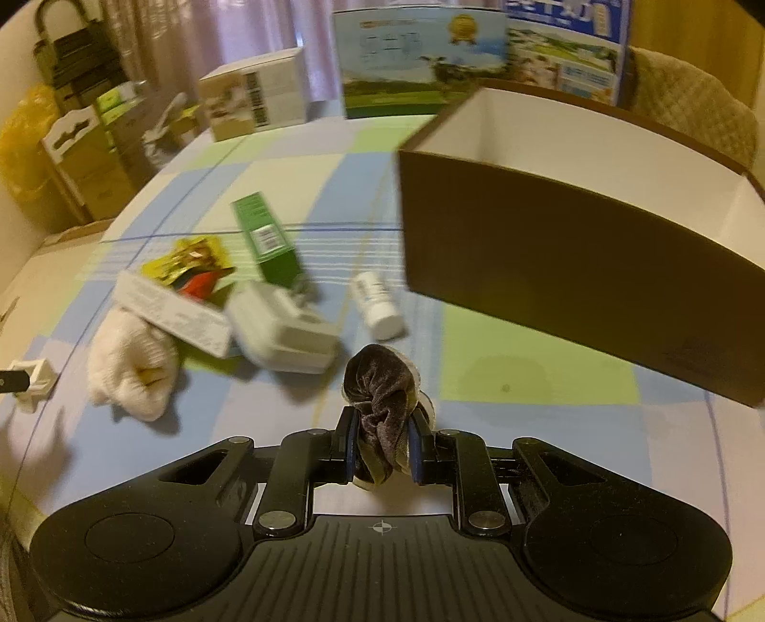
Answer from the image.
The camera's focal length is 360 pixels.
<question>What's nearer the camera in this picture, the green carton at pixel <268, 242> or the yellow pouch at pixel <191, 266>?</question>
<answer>The green carton</answer>
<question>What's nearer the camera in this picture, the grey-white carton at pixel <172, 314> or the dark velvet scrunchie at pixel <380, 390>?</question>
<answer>The dark velvet scrunchie</answer>
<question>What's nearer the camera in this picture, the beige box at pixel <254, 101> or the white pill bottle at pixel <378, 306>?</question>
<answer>The white pill bottle</answer>
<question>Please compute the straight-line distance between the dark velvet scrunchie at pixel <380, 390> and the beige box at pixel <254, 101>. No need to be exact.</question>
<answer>60 centimeters</answer>
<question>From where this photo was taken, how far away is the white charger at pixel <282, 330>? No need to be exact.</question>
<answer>19 centimeters</answer>
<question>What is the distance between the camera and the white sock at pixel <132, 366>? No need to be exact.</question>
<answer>20 centimeters</answer>
